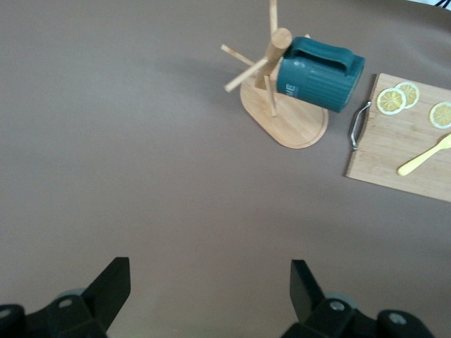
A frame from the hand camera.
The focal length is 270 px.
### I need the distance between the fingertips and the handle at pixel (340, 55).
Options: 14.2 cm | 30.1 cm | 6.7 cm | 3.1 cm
30.1 cm

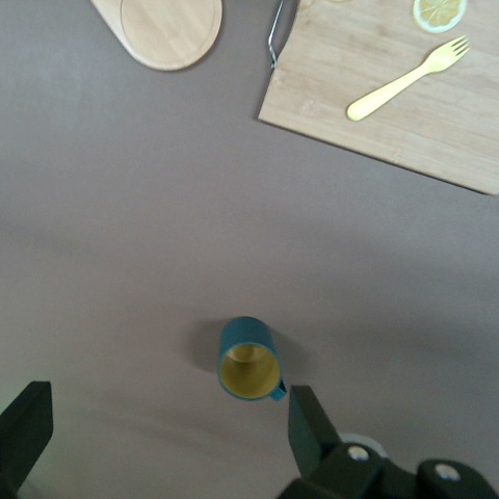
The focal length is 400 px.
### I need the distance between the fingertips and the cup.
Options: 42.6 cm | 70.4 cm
42.6 cm

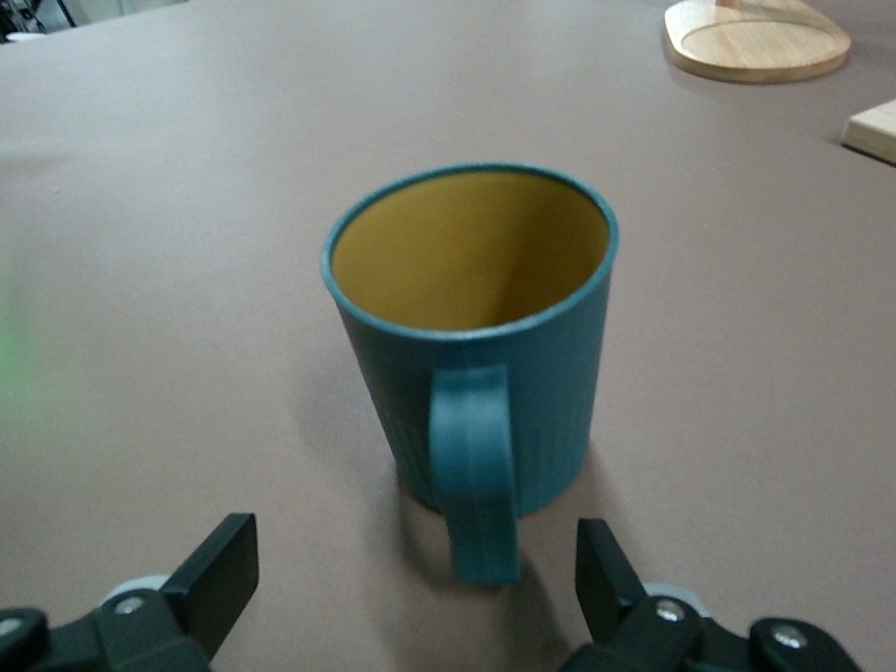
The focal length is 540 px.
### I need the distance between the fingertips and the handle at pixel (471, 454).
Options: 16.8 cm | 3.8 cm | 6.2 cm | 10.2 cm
6.2 cm

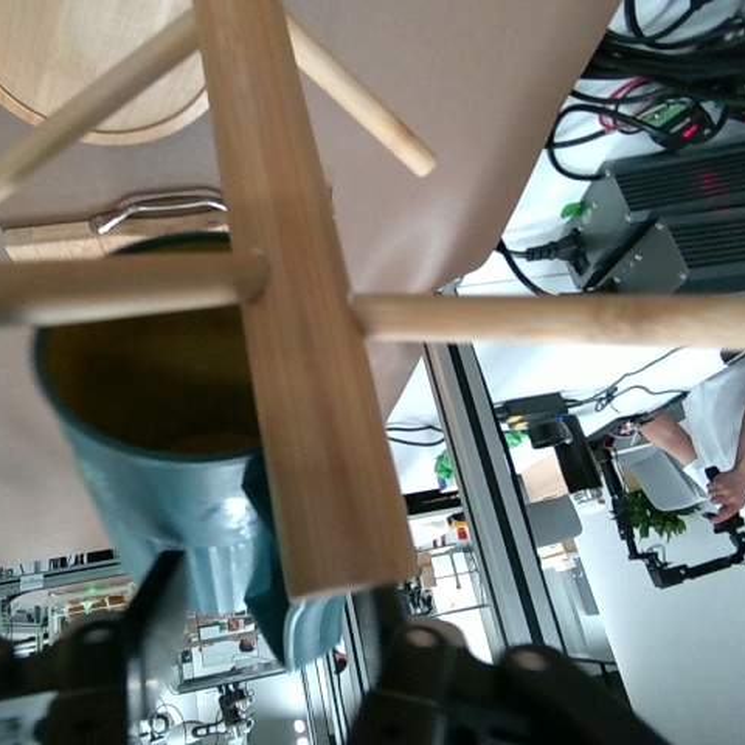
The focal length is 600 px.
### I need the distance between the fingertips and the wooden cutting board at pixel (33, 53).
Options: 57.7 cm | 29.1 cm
29.1 cm

